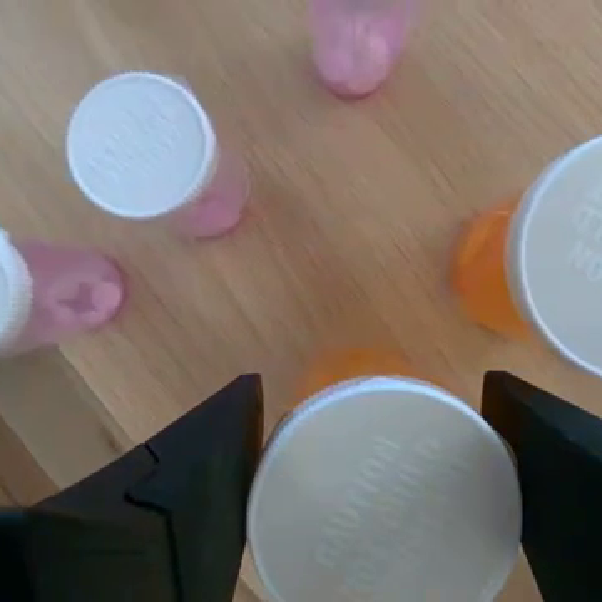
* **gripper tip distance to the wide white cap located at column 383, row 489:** 3 cm
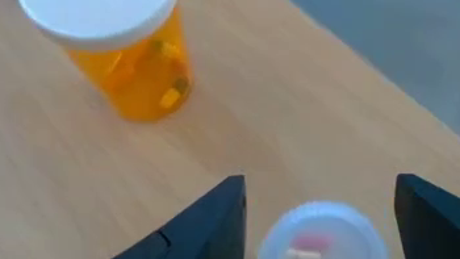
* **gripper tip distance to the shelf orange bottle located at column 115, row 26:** 7 cm
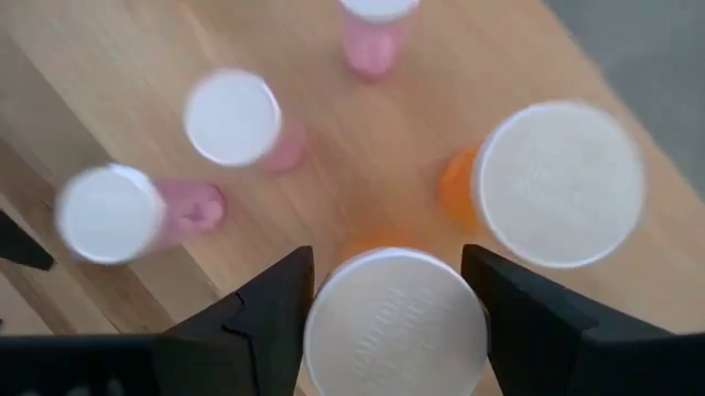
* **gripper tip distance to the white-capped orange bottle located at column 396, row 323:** 3 cm
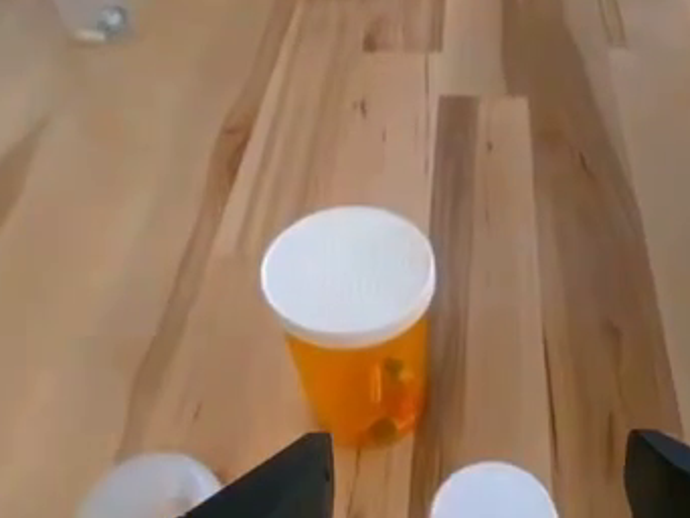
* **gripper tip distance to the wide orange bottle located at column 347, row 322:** 7 cm
